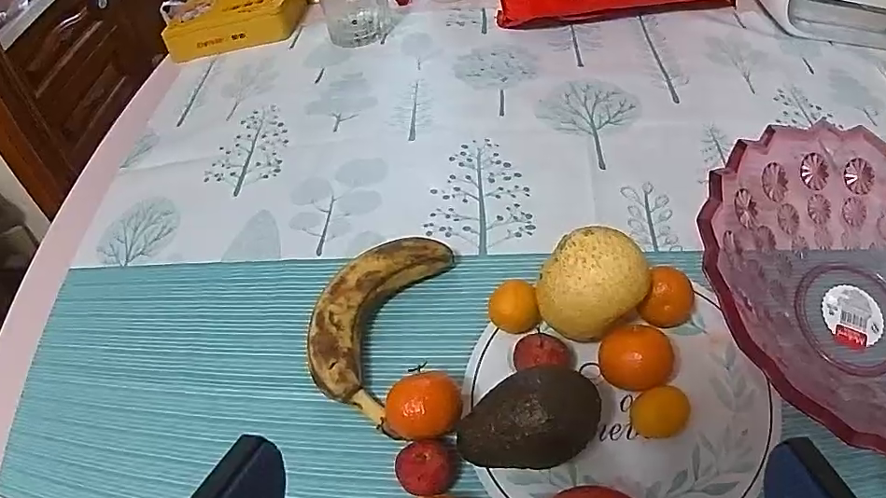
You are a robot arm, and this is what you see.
Prompt: If the arm was aimed at the spotted banana but stopped at the dark avocado, on which side of its target did it miss, left or right?
Response: Right

Prompt: If the pale yellow pear were pushed to the right in the image, would it end up nearer the photo's centre?
Response: No

Prompt: Scanning this photo from top to bottom, which do you reach first, the spotted banana or the dark avocado?
Response: The spotted banana

Prompt: If the photo were rotated a quarter turn clockwise, would the pale yellow pear end up nearer the top or bottom?
Response: Bottom

Prompt: If the image is read out row by row starting from the top, is the spotted banana reached before the small red fruit at 424,466?
Response: Yes

